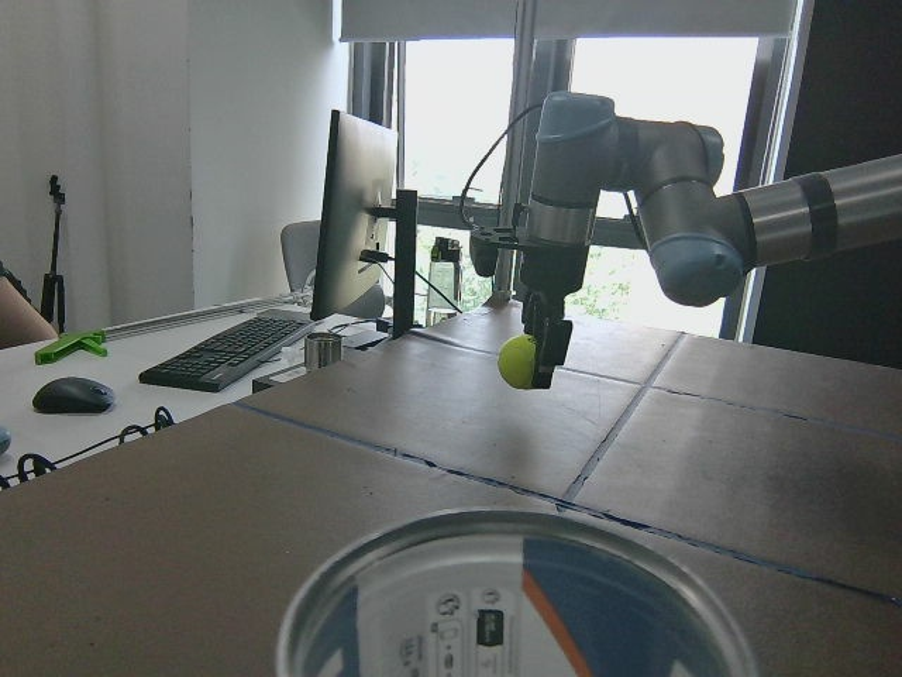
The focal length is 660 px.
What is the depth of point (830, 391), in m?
0.980
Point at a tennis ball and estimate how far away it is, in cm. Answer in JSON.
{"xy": [517, 351], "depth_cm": 73.8}
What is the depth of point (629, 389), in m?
0.918
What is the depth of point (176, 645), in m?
0.387
